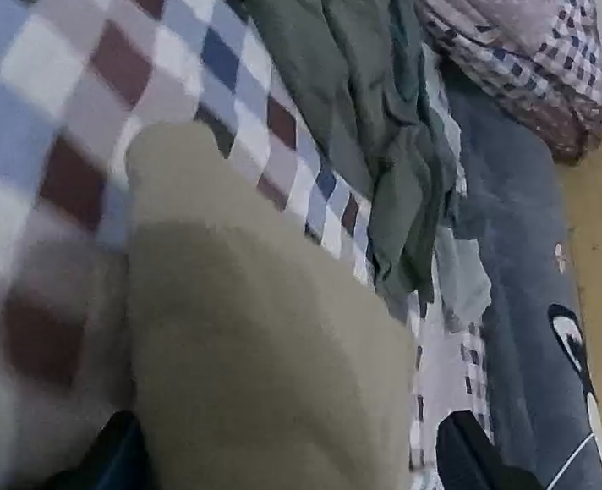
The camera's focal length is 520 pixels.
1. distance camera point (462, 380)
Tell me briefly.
Its depth is about 650 mm.
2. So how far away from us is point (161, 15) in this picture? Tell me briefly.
Roughly 189 mm from the viewpoint.
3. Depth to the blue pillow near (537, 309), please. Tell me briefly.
Its depth is about 799 mm.
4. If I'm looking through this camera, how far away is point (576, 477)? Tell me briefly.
Looks like 650 mm.
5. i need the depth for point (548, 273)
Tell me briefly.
Roughly 857 mm from the viewpoint.
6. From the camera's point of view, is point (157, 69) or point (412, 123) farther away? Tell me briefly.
Looks like point (412, 123).
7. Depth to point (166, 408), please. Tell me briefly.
Maybe 107 mm.
